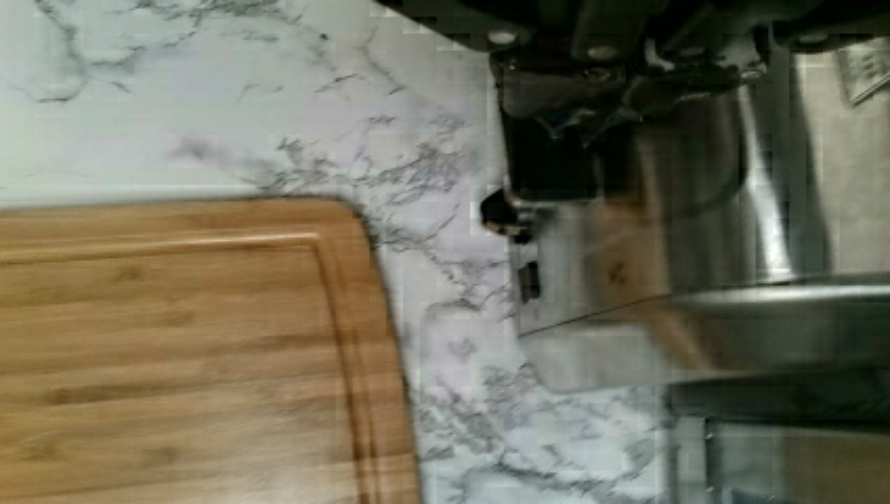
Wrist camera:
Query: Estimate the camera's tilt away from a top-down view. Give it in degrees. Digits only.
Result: 13
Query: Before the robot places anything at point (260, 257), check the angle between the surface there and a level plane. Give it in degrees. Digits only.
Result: 2
